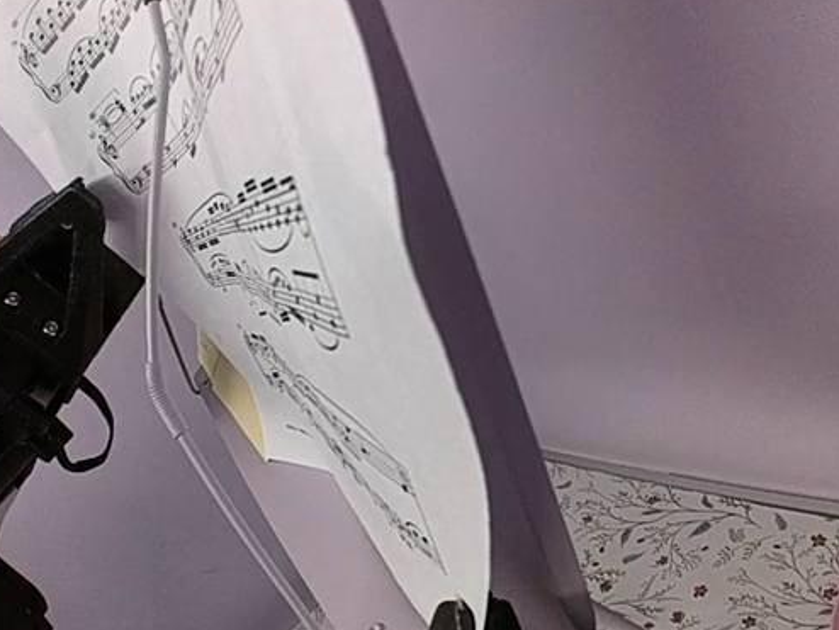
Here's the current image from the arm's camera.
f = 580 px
<question>On the wrist camera, does the arm need to shift up or down to be pointed dead at the sheet seen at <21, 0>?
1: up
2: down</question>
<answer>1: up</answer>
<question>From the camera, how far is the sheet seen at <21, 0>?
1: 0.609 meters
2: 0.130 meters
3: 0.060 meters
4: 0.281 meters</question>
<answer>2: 0.130 meters</answer>
<question>Which way should the end effector shift to line up with the sheet seen at <21, 0>, left or right?
1: right
2: left</question>
<answer>2: left</answer>
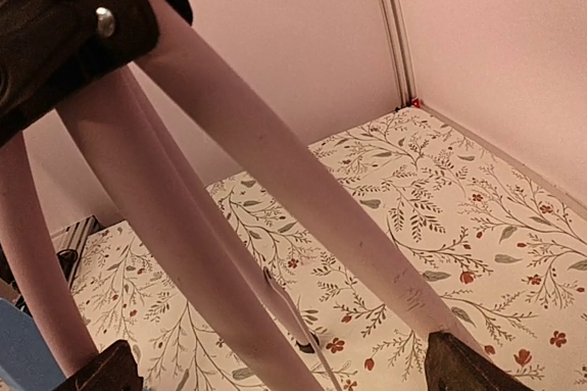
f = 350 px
<question>On the wrist camera, does the arm need to shift up or down to be pointed dead at the tripod leg seen at <210, 292>?
1: down
2: up</question>
<answer>2: up</answer>
<question>From the camera, how far is the tripod leg seen at <210, 292>?
1: 0.037 meters
2: 0.078 meters</question>
<answer>2: 0.078 meters</answer>
<question>Which way should the end effector shift to line up with the tripod leg seen at <210, 292>, left or right?
1: left
2: right</question>
<answer>1: left</answer>
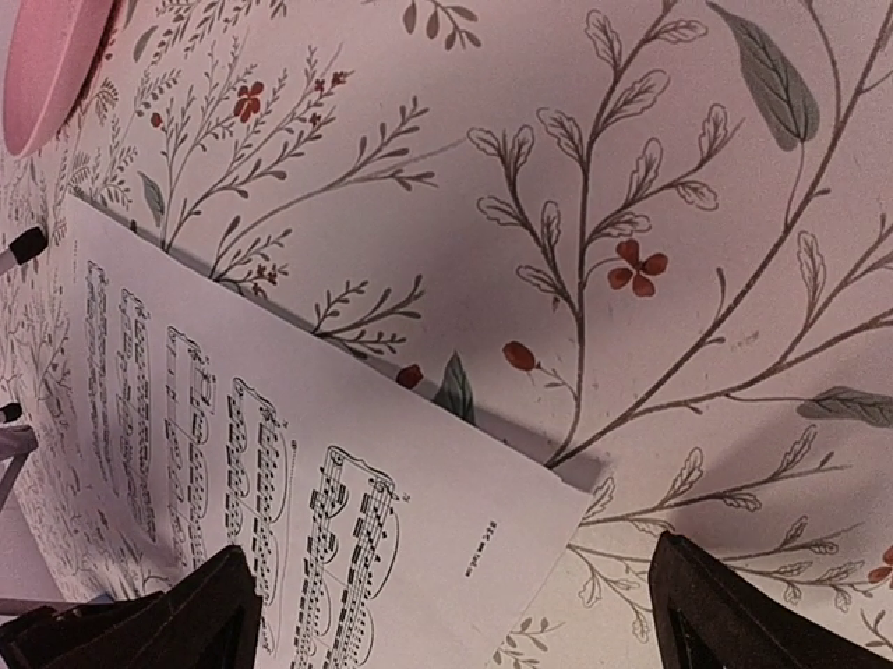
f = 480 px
<question>From the camera, how far is the sheet seen at <398, 533>?
1: 0.065 meters
2: 0.135 meters</question>
<answer>2: 0.135 meters</answer>
<question>Which way should the end effector shift to line up with the sheet seen at <398, 533>, left or right?
1: right
2: left</question>
<answer>2: left</answer>
